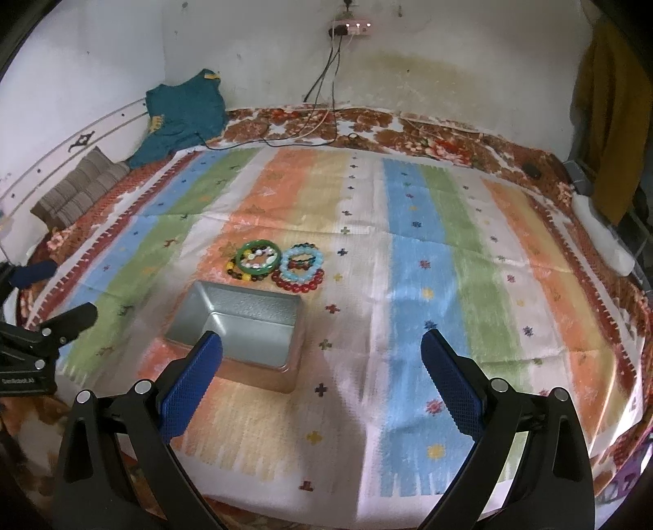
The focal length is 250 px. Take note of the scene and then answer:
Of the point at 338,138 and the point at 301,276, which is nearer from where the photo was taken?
the point at 301,276

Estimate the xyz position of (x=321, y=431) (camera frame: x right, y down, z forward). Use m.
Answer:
(-0.004, 0.167, 0.215)

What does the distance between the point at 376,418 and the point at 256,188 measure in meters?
0.523

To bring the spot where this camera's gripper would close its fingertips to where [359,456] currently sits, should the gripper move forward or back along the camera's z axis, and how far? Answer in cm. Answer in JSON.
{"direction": "forward", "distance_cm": 6.0}

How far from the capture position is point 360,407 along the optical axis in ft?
0.777

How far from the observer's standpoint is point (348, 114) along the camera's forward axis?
89.0cm

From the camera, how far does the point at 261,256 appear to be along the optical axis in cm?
40.9

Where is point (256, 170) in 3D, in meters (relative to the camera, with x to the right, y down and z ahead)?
(-0.184, -0.256, 0.619)

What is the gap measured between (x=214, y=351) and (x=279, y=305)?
188mm

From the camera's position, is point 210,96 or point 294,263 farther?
point 210,96

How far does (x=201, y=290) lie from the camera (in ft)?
0.949

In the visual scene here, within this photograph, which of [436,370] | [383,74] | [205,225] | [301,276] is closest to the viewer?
[436,370]

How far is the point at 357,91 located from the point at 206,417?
1145 millimetres

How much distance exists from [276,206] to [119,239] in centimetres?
38.4

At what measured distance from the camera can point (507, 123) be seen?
0.765 meters

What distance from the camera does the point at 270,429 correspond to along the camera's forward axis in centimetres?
21.7

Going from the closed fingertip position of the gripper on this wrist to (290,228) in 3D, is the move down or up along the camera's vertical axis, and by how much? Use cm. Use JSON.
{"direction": "up", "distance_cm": 10.5}

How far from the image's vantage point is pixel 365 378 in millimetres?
262

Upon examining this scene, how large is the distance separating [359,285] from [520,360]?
0.920ft

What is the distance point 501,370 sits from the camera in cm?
26.3

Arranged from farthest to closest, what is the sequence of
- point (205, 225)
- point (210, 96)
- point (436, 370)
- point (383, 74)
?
point (210, 96) → point (383, 74) → point (205, 225) → point (436, 370)

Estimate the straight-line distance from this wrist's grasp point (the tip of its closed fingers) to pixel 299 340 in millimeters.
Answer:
143

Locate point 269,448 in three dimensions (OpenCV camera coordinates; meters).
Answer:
(-0.056, 0.183, 0.199)

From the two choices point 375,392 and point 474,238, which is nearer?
point 375,392

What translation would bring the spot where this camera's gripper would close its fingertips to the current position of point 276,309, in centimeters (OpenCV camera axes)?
(-6.0, 1.5, 16.5)

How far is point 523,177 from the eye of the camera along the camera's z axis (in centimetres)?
69.7

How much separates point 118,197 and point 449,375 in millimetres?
879
